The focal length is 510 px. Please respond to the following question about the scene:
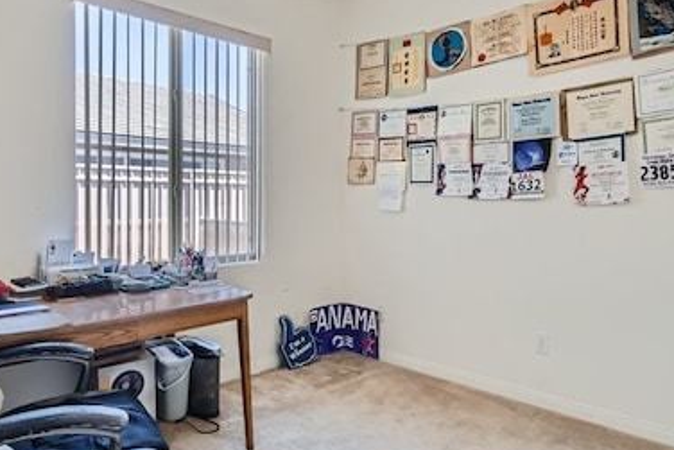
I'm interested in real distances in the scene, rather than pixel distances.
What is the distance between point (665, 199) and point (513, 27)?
1.25 metres

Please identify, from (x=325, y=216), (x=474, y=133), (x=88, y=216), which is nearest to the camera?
(x=88, y=216)

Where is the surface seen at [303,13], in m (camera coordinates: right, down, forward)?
(-0.24, -1.52, 3.59)

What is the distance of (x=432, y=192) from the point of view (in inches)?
132

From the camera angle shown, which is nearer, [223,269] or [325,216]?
[223,269]

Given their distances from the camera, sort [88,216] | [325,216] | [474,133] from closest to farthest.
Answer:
[88,216] → [474,133] → [325,216]

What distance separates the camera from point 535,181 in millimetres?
2872

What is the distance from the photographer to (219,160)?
10.5ft

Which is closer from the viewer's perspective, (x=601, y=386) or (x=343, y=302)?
(x=601, y=386)

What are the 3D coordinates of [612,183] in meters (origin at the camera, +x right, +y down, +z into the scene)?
(1.39, -0.21, 2.60)

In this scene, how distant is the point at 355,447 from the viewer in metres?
2.44

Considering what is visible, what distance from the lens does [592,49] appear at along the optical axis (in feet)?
8.64

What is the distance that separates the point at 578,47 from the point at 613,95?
13.1 inches

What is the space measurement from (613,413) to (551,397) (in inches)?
12.4

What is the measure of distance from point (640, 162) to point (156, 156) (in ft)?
8.34

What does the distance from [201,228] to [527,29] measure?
2234 millimetres

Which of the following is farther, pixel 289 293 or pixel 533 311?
pixel 289 293

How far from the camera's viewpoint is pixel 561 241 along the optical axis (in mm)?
2802

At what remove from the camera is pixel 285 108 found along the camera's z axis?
351 centimetres

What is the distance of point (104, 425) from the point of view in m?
1.28

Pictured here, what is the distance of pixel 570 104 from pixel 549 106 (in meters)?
0.11

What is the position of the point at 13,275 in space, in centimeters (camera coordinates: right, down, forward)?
(-151, 23, 239)

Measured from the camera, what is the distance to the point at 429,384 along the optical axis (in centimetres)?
324
